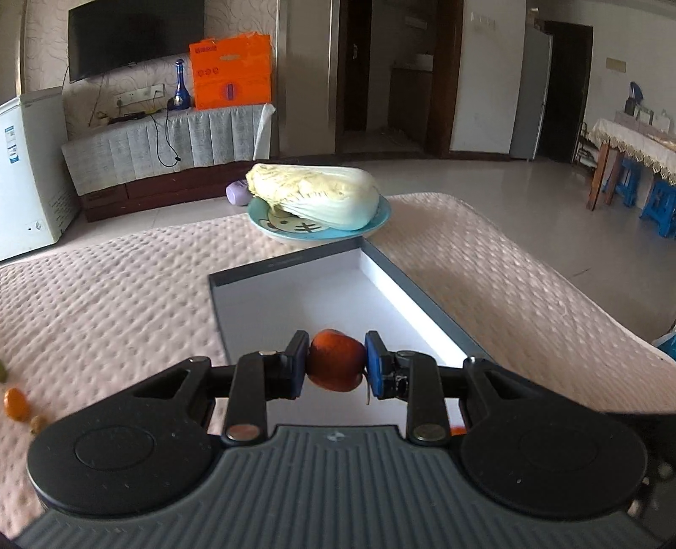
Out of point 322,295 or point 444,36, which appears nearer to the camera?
point 322,295

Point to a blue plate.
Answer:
[262, 220]

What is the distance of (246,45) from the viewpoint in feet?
3.955

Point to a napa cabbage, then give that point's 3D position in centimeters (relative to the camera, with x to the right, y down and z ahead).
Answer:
(315, 194), at (-2.9, -9.1, 40.4)

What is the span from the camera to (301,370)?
0.400 feet

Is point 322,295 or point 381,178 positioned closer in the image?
point 322,295

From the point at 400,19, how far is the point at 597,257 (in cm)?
299.4

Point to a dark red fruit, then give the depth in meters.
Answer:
(336,359), 0.134 meters

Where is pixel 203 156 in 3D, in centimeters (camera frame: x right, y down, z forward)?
(-70.7, -57.3, 148.9)

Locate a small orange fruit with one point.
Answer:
(16, 403)

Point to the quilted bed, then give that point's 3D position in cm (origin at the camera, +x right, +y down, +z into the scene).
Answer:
(106, 296), at (-28.5, 3.9, 31.1)

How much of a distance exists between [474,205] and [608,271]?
971 millimetres

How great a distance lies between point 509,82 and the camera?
7.201ft

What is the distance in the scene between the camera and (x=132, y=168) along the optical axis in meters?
1.374

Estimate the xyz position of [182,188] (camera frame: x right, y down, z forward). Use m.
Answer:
(-0.847, -0.417, 1.535)

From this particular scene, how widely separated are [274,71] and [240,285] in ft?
6.110

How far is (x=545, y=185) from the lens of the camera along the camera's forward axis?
2.335 metres

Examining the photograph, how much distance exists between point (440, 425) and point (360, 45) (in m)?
3.544

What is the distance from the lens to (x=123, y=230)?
1.363 m

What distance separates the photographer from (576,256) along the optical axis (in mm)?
1443

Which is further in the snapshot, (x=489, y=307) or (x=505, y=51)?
(x=505, y=51)

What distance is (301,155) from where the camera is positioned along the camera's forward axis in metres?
2.065
